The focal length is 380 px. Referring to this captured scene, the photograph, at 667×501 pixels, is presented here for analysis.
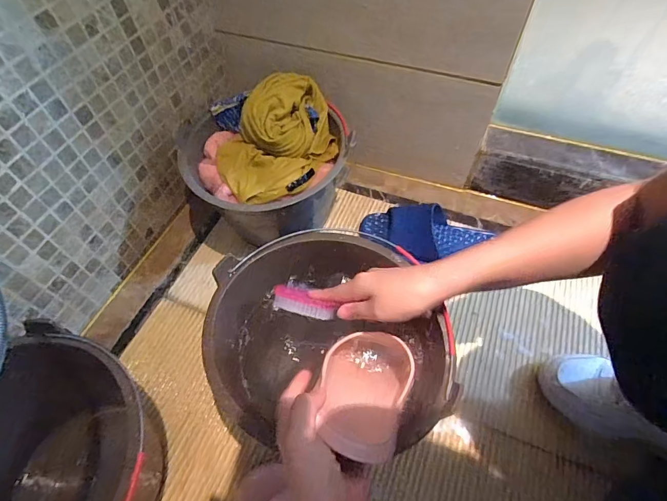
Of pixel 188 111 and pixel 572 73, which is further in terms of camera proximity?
pixel 188 111

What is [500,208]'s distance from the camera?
2.618 feet

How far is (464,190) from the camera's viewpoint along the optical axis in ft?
2.700

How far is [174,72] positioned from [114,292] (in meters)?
0.418

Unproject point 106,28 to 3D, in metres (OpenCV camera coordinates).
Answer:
(-0.315, -0.308, 0.524)

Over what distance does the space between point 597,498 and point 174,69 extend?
0.900 metres

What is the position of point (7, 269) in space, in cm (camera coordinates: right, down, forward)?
(-43.2, 2.5, 50.2)

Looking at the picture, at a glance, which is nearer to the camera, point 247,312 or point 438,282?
point 438,282

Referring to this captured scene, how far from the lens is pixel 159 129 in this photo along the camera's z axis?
67.0cm

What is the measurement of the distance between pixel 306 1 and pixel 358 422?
0.630m

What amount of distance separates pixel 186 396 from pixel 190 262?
244mm

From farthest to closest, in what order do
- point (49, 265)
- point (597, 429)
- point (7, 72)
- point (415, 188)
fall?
1. point (415, 188)
2. point (49, 265)
3. point (597, 429)
4. point (7, 72)

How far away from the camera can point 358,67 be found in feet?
2.230

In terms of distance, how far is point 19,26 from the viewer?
0.429 metres

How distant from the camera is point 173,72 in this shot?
665mm

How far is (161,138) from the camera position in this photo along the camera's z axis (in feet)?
2.234

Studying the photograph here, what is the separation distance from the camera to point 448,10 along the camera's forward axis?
1.838ft

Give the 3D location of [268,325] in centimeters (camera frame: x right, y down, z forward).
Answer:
(-9.1, 10.5, 52.8)

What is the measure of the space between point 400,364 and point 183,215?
55.0cm

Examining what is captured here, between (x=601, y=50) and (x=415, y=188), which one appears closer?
(x=601, y=50)

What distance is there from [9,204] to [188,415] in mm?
372

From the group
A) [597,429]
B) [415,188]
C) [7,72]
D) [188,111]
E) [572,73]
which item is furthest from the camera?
[415,188]

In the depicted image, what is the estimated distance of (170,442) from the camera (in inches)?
21.34
